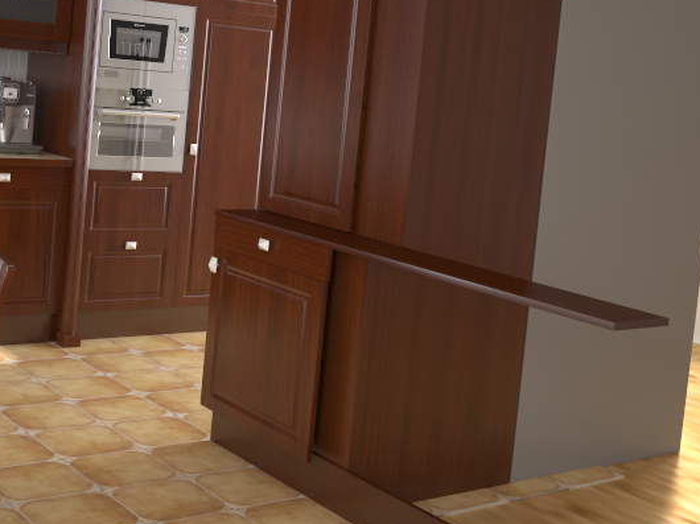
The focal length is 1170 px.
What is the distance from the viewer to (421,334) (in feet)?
11.7

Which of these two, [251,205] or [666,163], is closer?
[666,163]

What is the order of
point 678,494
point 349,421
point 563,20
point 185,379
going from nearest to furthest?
point 349,421 < point 563,20 < point 678,494 < point 185,379

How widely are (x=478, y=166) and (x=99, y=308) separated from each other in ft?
7.53

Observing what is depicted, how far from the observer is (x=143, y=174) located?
523 centimetres

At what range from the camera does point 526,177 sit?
371 cm

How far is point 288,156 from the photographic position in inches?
151

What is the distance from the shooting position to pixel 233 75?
5.43 meters

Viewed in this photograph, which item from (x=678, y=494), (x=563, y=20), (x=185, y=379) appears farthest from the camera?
(x=185, y=379)

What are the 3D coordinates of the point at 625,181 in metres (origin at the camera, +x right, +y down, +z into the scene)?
(0.95, -0.28, 4.03)

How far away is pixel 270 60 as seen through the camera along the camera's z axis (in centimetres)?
555

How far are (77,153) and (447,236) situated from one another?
2.07 meters

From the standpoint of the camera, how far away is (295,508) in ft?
11.5

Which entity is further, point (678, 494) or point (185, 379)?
point (185, 379)

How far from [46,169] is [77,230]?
0.29 m

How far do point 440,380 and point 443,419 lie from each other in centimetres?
13

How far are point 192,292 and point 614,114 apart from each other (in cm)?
237

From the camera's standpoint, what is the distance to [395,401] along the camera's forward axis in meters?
3.54

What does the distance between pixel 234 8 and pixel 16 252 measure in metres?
1.50

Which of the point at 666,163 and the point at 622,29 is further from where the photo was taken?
the point at 666,163

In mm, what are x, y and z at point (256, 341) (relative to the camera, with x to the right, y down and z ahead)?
(-295, 248, 3714)

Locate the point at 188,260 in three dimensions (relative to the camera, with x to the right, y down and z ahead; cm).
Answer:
(-76, -1, 547)

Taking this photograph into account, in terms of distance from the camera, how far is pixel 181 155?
534 cm
